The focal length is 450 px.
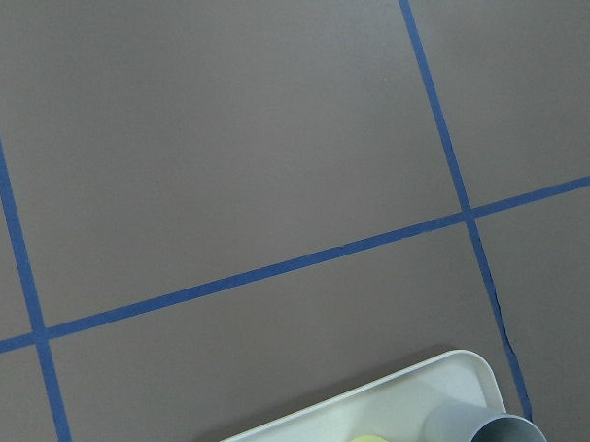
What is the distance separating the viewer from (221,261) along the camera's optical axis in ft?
1.314

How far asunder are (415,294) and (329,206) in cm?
11.6

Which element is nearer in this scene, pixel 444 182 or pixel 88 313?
pixel 88 313

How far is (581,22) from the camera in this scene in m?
0.495

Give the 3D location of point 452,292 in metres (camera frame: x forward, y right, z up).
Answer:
(0.433, 0.151, -0.069)

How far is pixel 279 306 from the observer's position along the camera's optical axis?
1.327 ft

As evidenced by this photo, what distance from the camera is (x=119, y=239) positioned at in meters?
0.388

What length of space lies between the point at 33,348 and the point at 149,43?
282 millimetres

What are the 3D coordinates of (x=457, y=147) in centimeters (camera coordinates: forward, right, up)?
(45.3, 16.2, 7.4)

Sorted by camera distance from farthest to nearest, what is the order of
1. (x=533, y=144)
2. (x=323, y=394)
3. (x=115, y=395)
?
(x=533, y=144) → (x=323, y=394) → (x=115, y=395)

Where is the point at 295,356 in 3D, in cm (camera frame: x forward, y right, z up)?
(40.1, 0.1, -12.0)

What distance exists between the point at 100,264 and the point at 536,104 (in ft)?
1.493

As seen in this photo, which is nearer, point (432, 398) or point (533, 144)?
point (432, 398)

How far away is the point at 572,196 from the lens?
0.468 meters

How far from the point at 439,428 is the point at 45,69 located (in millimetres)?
463

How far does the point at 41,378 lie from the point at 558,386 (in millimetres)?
471

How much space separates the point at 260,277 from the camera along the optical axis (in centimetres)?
40.5

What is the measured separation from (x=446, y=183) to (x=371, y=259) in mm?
109

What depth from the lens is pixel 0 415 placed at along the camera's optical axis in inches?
14.03

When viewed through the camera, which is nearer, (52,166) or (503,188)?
(52,166)

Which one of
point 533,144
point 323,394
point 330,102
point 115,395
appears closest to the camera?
point 115,395

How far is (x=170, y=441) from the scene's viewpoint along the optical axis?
1.231 ft

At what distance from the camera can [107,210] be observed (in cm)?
39.0
